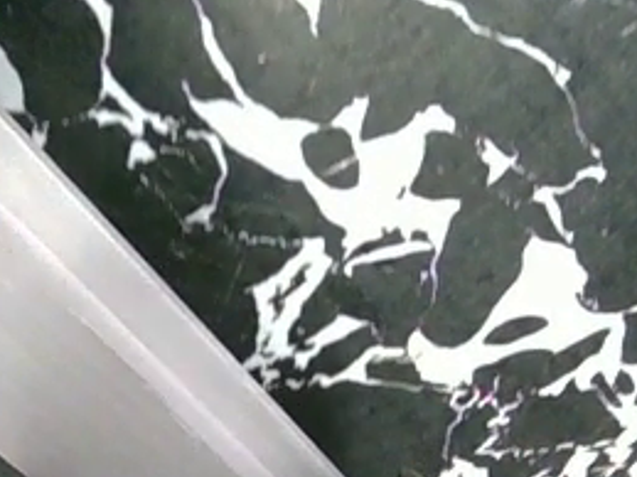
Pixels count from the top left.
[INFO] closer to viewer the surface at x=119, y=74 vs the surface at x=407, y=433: the surface at x=119, y=74
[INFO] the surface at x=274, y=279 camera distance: 140 millimeters
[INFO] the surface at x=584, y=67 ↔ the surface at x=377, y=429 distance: 59 millimeters
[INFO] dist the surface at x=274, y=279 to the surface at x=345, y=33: 33 millimeters
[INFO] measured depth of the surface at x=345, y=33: 126 millimeters
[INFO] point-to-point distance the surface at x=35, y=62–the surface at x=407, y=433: 80 millimeters
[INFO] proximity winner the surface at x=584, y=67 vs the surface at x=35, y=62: the surface at x=35, y=62
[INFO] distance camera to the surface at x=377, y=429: 159 millimeters
